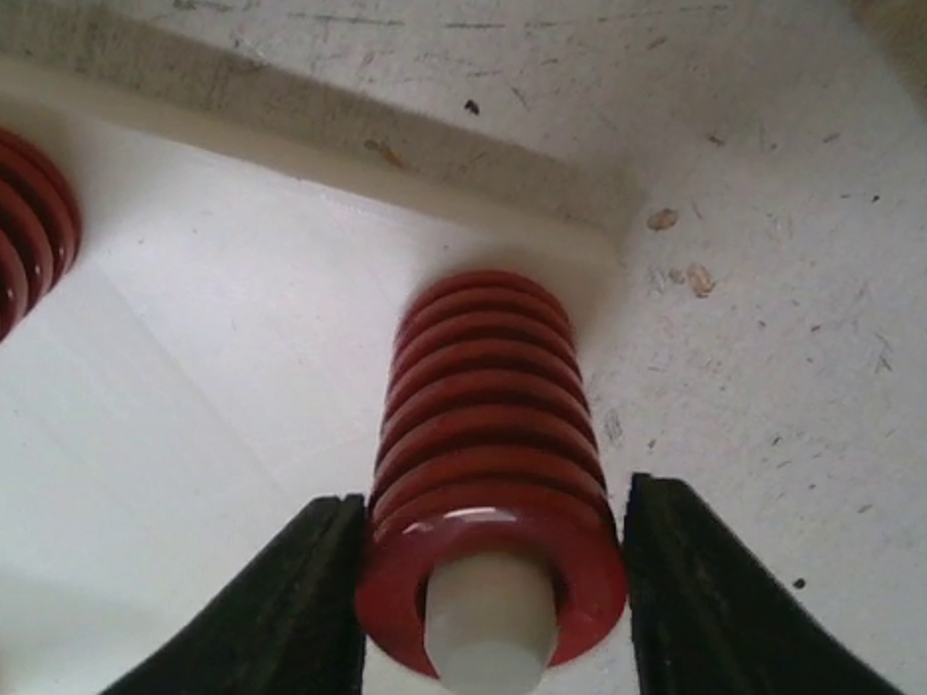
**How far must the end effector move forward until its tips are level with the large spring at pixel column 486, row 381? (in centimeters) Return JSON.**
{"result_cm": 0.7}

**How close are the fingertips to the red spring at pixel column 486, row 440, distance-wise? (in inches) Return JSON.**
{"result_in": 0.6}

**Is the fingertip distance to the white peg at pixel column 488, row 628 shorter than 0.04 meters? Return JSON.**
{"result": true}

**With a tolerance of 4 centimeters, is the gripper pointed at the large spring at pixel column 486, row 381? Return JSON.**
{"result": true}

